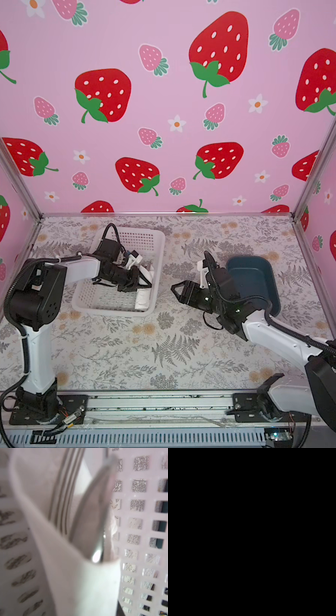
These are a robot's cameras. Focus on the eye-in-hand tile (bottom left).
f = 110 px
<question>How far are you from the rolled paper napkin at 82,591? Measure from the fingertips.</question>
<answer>0.047 meters.</answer>
